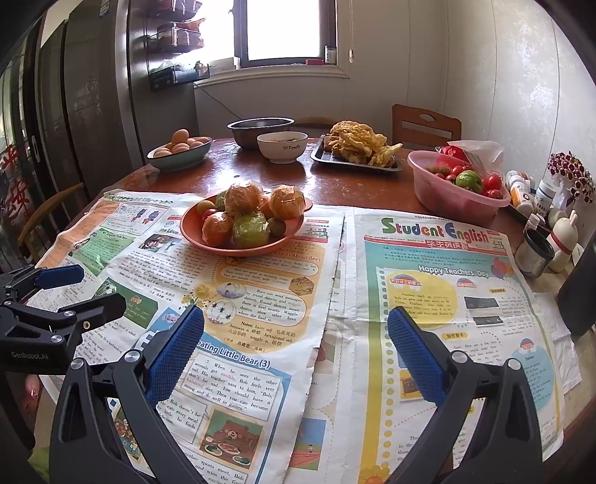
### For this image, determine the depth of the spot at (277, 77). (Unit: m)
It's roughly 1.024m from the lens.

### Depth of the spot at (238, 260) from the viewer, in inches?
It's roughly 9.8in from the lens.

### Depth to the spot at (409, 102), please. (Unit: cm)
103.0cm from the camera.

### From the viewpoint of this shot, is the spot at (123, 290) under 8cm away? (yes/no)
No

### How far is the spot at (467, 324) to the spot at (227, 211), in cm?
Just about 28.8cm.

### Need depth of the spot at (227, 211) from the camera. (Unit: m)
Around 0.254m.

